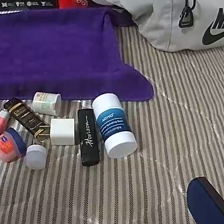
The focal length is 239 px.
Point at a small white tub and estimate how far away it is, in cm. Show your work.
Position in the image: (47, 101)
Opposite edges: (31, 103), (61, 106)
Size in pixels = sqrt((61 - 31)^2 + (106 - 103)^2) = 30 px
True size: about 3.9 cm
Distance from the camera = focal length * true size / size in pixels = 239 * 3.9 / 30 = 31.1 cm
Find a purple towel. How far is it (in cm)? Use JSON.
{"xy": [26, 54], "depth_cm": 40.0}
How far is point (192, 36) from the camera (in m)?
0.379
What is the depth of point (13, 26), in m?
0.450
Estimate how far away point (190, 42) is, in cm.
38.6
